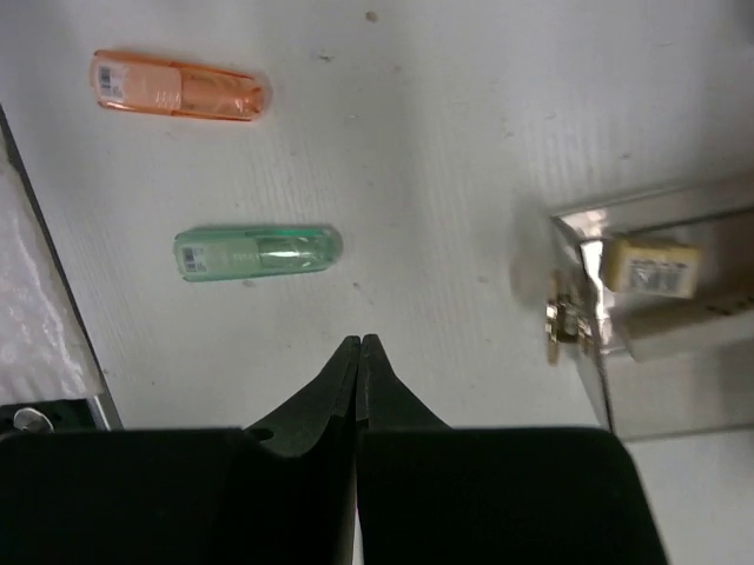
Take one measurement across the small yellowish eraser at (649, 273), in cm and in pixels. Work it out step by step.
Actual size ≈ 2.3 cm
Endpoints: (648, 293), (653, 240)
Size in pixels = √((653 - 648)² + (293 - 240)²) = 53 px
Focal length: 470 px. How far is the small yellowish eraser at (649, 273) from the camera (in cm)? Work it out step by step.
Distance = focal length × actual size / size in pixels = 470 × 2.3 / 53 = 20.4 cm
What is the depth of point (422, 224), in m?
0.225
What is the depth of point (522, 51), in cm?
19.5
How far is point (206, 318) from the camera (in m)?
0.264
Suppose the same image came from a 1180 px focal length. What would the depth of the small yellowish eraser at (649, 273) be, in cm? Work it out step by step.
Distance = focal length × actual size / size in pixels = 1180 × 2.3 / 53 = 51.2 cm
